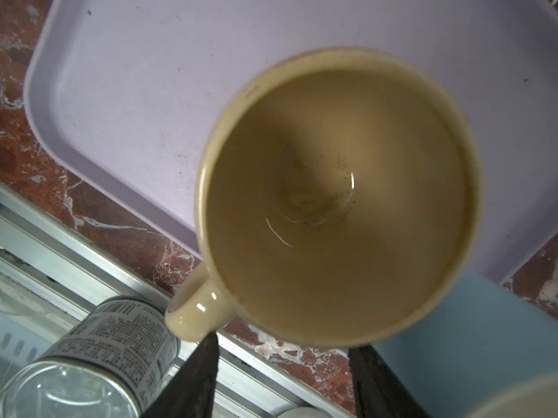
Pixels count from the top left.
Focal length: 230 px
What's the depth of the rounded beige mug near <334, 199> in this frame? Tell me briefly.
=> Roughly 130 millimetres from the viewpoint.
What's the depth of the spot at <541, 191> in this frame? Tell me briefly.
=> Roughly 154 millimetres from the viewpoint.
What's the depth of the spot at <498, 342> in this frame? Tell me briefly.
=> Roughly 77 millimetres from the viewpoint.
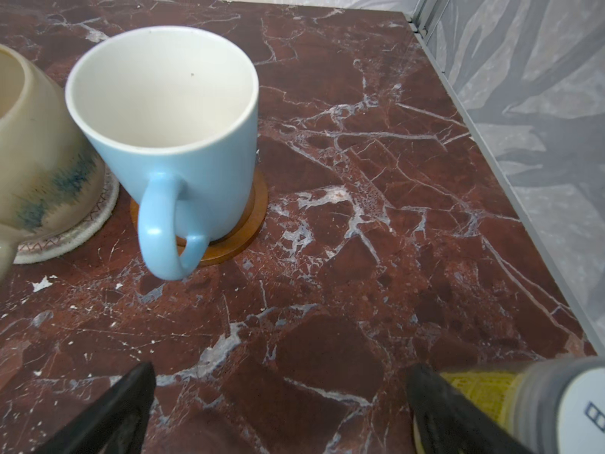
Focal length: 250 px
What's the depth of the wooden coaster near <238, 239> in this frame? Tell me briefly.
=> Roughly 193 millimetres from the viewpoint.
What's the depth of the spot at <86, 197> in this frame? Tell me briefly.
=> Roughly 154 millimetres from the viewpoint.
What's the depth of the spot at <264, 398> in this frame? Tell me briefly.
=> Roughly 159 millimetres from the viewpoint.
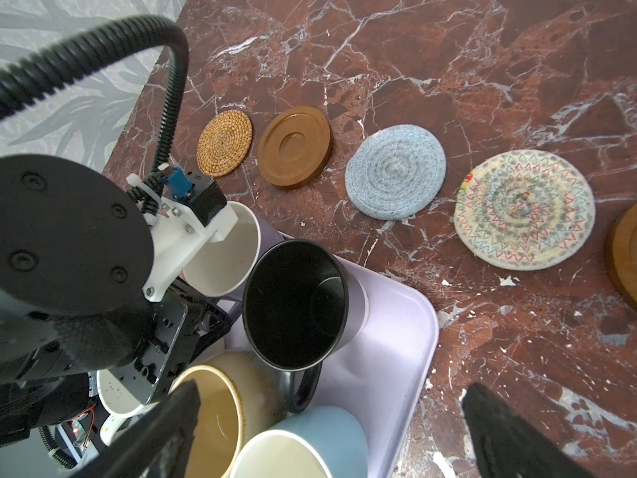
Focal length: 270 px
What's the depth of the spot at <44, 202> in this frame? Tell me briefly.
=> Roughly 93 millimetres from the viewpoint.
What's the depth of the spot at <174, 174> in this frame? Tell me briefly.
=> Roughly 193 millimetres from the viewpoint.
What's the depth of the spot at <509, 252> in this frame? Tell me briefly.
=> Roughly 232 millimetres from the viewpoint.
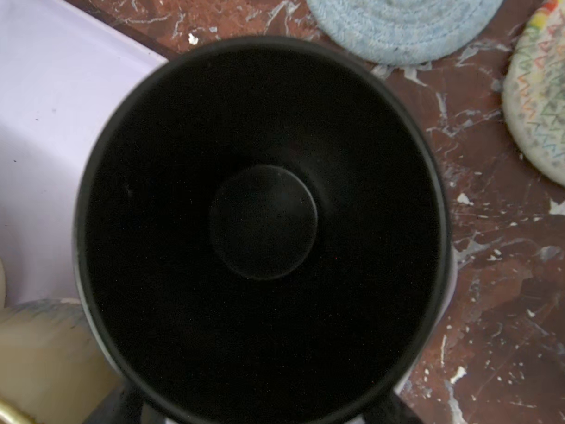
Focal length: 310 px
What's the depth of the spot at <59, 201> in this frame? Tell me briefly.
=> Roughly 168 millimetres from the viewpoint.
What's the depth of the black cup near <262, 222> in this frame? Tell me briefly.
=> Roughly 166 millimetres from the viewpoint.
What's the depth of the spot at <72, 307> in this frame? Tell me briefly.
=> Roughly 126 millimetres from the viewpoint.
